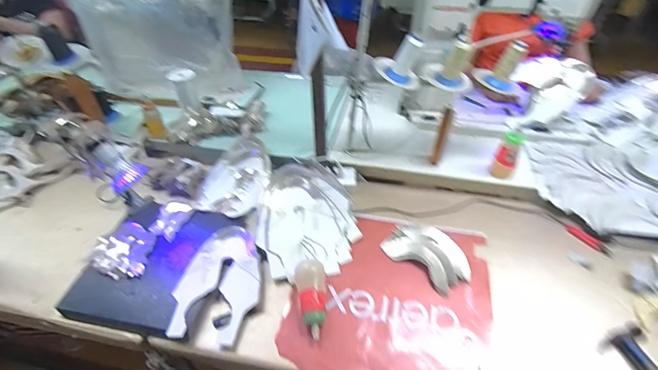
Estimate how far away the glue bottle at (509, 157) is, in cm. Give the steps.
Edges: (515, 130), (498, 178)
Real span across the line of sight ≈ 13.4 cm
Apparent span = √((515 − 498)² + (178 − 130)²) = 51 px
Focal length ≈ 350 px
Distance = focal length × real span / apparent span = 350 × 13.4 / 51 = 92.0 cm
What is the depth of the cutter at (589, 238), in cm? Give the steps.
Edges: (566, 225), (609, 253)
Real span across the line of sight ≈ 12.4 cm
Apparent span = √((609 − 566)² + (253 − 225)²) = 51 px
Distance = focal length × real span / apparent span = 350 × 12.4 / 51 = 85.1 cm
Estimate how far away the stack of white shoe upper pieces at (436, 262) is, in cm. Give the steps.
Edges: (394, 228), (468, 282)
Real span across the line of sight ≈ 21.3 cm
Apparent span = √((468 − 394)² + (282 − 228)²) = 92 px
Distance = focal length × real span / apparent span = 350 × 21.3 / 92 = 81.0 cm
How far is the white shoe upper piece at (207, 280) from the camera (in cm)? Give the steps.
Edges: (240, 227), (173, 339)
Real span across the line of sight ≈ 28.2 cm
Apparent span = √((240 − 173)² + (339 − 227)²) = 131 px
Distance = focal length × real span / apparent span = 350 × 28.2 / 131 = 75.3 cm
